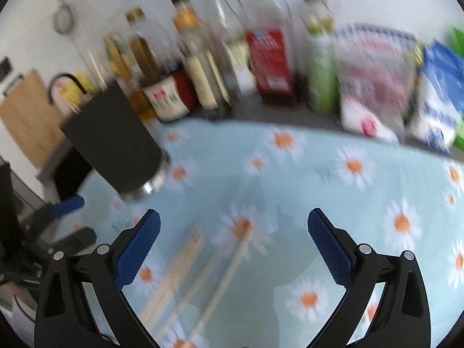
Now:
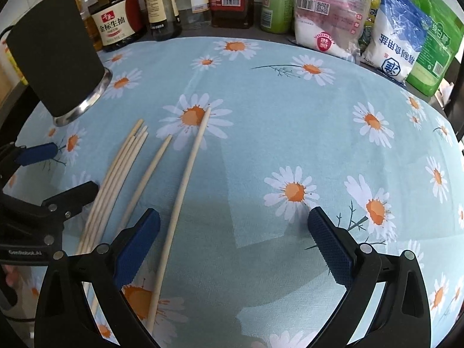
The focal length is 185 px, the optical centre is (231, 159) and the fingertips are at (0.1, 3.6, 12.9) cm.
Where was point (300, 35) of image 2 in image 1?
[346, 120]
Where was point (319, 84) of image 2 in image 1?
[359, 188]
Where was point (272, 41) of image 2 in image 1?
[319, 127]
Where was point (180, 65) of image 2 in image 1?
[232, 162]
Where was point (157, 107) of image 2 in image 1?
[213, 212]
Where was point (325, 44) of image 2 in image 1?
[370, 130]
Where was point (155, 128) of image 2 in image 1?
[211, 235]
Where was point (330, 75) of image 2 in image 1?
[371, 172]
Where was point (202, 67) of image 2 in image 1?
[252, 169]
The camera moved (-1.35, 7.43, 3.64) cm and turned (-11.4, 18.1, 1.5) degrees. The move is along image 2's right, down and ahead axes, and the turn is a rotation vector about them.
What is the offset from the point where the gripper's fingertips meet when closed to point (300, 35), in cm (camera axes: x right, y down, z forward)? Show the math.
In image 1: (346, 120)
Lens distortion: too large to triangulate
Depth ~ 21.1 cm
Right of the camera ~ 10.1 cm
Down from the camera ~ -18.1 cm
From the fingertips = (right, down, depth) - fingertips = (10.1, -18.1, 21.1) - (0.1, 3.6, 12.9) = (10.0, -21.7, 8.2) cm
If I closed now, would that point be between the fingertips? no
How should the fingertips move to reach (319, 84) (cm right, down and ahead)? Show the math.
In image 1: (359, 188)
Lens distortion: too large to triangulate
Depth ~ 17.9 cm
Right of the camera ~ 9.9 cm
Down from the camera ~ -8.4 cm
From the fingertips = (right, down, depth) - fingertips = (9.9, -8.4, 17.9) - (0.1, 3.6, 12.9) = (9.8, -12.0, 5.0) cm
If I closed now, would that point be between the fingertips? no
